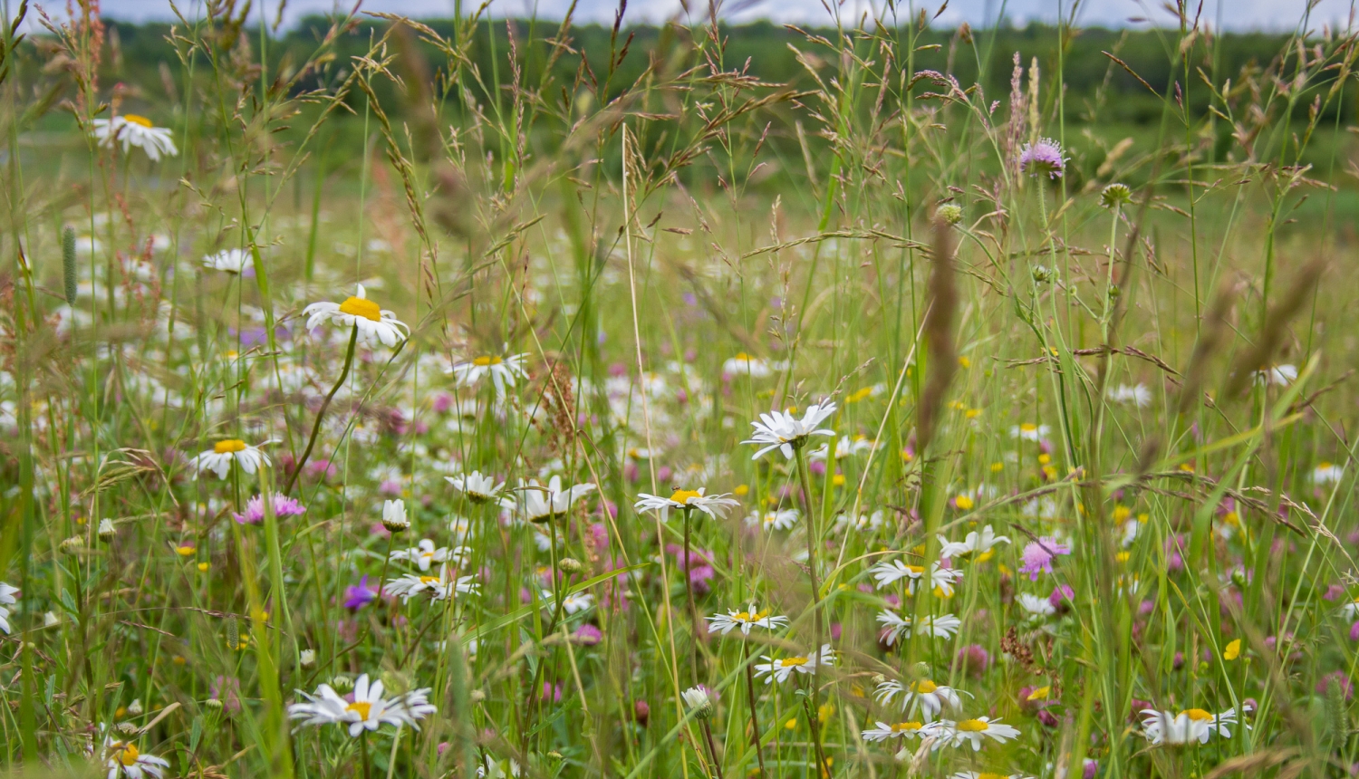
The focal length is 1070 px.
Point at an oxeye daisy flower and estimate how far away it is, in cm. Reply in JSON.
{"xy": [361, 707], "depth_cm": 37.4}
